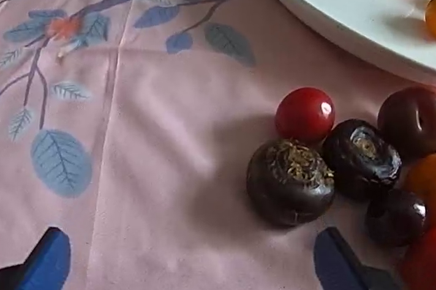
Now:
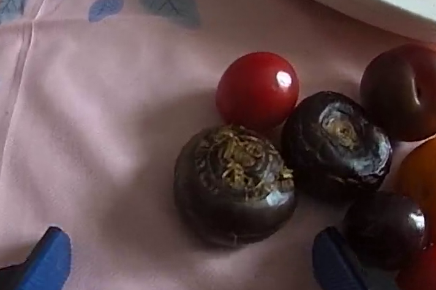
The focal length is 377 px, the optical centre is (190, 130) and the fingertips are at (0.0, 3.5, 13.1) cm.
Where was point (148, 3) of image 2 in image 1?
[213, 43]
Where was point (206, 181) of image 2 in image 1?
[277, 174]
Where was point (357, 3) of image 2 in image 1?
[375, 53]
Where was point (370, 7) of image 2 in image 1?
[385, 57]
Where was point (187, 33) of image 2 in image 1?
[246, 69]
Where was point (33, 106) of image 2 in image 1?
[126, 116]
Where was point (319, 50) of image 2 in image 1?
[348, 89]
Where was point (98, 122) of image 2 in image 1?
[184, 133]
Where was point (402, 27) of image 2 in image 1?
[410, 74]
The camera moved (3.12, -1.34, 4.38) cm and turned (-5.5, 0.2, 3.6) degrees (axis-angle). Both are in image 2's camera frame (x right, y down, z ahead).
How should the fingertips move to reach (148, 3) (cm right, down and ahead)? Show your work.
Same point in image 1: (213, 43)
Lens distortion: small
With the camera's turn undone = (213, 43) rotated by (5.5, -0.2, -3.6) degrees = (205, 3)
Parallax in x = 205 - 148 = 57 px
Pixels from centre = 205 - 190 = 15 px
Depth = (focal length * move right - pixels from centre * move ahead) / parallax = (377 * 3.12 - 15 * 4.38) / 57 = (1176.24 - 65.7) / 57 = 1110.54 / 57 = 19.5 cm
Right of the camera ~ -2.3 cm
Down from the camera ~ -6.9 cm
Offset = (right, down, depth) - fingertips = (-2.3, -6.9, 19.5) - (0.0, 3.5, 13.1) = (-2.3, -10.4, 6.4) cm
Between the fingers? no
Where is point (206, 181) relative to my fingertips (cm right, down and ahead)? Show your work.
Same point in image 1: (277, 174)
Lens distortion: small
With the camera's turn undone = (277, 174) rotated by (5.5, -0.2, -3.6) degrees = (277, 132)
Parallax in x = 277 - 206 = 71 px
Pixels from centre = 277 - 190 = 87 px
Depth = (focal length * move right - pixels from centre * move ahead) / parallax = (377 * 3.12 - 87 * 4.38) / 71 = (1176.24 - 381.06) / 71 = 795.18 / 71 = 11.2 cm
Right of the camera = (x - centre x) * depth / focal length = (206 - 190) * 11.2 / 377 = 0.5 cm
Down from the camera = (y - centre y) * depth / focal length = (181 - 130) * 11.2 / 377 = 1.5 cm
Offset = (right, down, depth) - fingertips = (0.5, 1.5, 11.2) - (0.0, 3.5, 13.1) = (0.5, -2.0, -1.9) cm
Between the fingers? no
